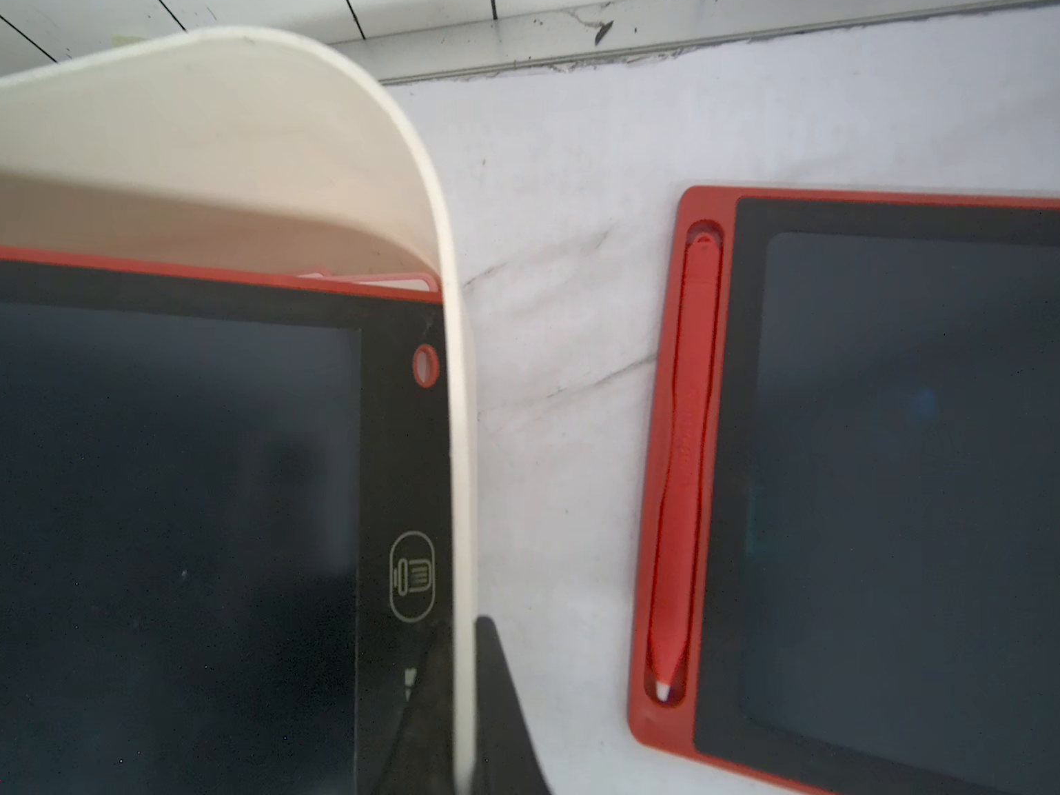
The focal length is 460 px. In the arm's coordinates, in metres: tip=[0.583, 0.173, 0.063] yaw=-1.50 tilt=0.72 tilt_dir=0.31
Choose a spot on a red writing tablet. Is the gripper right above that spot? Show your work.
Red writing tablet: at (887, 635)
Spot straight below the gripper: (493, 605)
Error right in the picture: about 0.094 m
Error up in the picture: about -0.001 m
Picture right, in the arm's axes = (cos(yaw), sin(yaw)) = (cos(-1.50), sin(-1.50)) = (0.071, -0.997)
Picture up, in the arm's axes = (-sin(yaw), cos(yaw)) = (0.997, 0.071)
Move = error right * picture right + error up * picture up = 0.094 * (0.071, -0.997) + (-0.001) * (0.997, 0.071) = (0.006, -0.094) m
Target = tip + move = (0.583, 0.173) + (0.006, -0.094) = (0.589, 0.079) m
Distance to move = sqrt(0.006^2 + (-0.094)^2) = 0.094 m
Lined up (within 0.02 m)? 0.094 >= 0.02, so no
